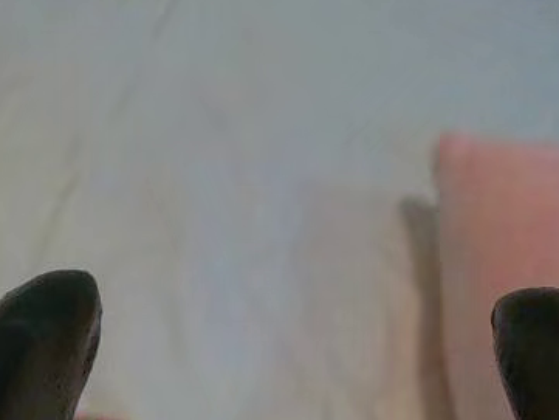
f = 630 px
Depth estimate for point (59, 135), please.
Roughly 42.9 cm.
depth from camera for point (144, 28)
Roughly 55.4 cm.
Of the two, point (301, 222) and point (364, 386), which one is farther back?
Point (301, 222).
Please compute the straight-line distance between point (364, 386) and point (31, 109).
Roughly 29.9 cm.
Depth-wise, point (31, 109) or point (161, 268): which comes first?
Point (161, 268).
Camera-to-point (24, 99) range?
Roughly 44.9 cm.
